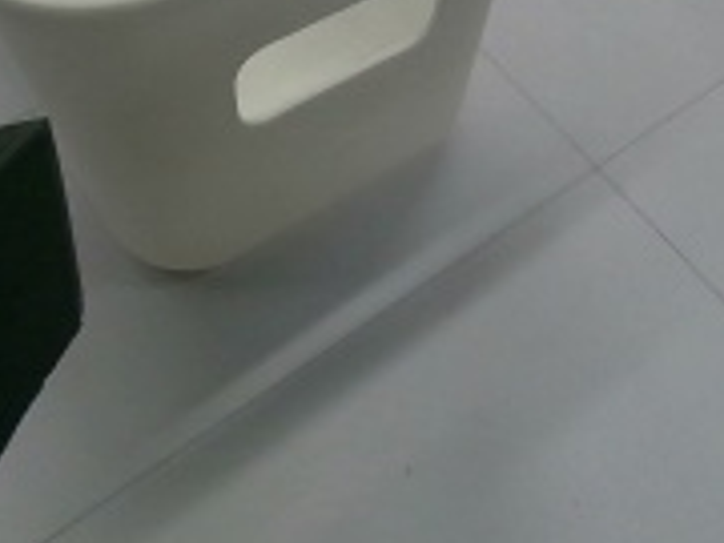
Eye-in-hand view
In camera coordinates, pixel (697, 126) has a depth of 21.8cm.
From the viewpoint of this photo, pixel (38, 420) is 18.4cm away.
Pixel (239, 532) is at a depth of 17.4cm.
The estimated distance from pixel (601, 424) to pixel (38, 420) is 11.6cm.
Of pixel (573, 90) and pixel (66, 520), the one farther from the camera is pixel (573, 90).
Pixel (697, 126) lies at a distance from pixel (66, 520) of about 17.2cm.
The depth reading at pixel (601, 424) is 18.4cm.
